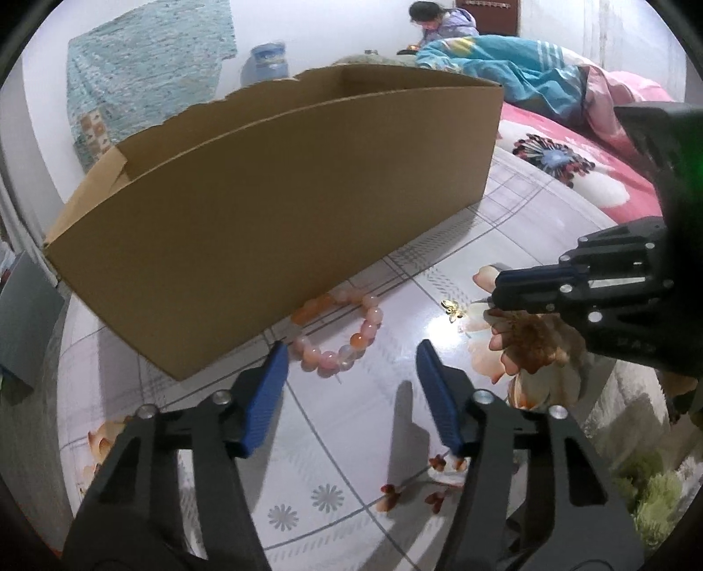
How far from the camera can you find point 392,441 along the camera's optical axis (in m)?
0.11

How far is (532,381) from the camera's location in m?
0.12

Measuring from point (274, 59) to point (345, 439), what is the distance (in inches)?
80.25

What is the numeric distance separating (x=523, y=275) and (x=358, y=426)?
0.12 meters

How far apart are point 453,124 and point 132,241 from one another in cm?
18.0

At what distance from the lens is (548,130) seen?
0.34m

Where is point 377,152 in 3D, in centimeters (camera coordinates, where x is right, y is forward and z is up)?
(1.2, 12.3, 6.4)

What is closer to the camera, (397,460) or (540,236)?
(397,460)

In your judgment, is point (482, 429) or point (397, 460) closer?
point (482, 429)

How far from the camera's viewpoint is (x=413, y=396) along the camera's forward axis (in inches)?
4.87

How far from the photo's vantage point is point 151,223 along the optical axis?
2.93 inches

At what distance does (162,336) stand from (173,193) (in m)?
0.07

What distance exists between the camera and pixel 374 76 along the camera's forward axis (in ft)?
0.80

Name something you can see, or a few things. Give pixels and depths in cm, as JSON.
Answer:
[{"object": "bench", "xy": [352, 439], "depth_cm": 11.2}, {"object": "box", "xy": [273, 211], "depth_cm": 10.9}]

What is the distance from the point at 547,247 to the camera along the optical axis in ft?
0.60

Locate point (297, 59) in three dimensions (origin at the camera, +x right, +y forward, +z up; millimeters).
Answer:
(-414, 1451, 1626)

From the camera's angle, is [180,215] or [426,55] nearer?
[180,215]

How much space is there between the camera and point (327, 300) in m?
0.16
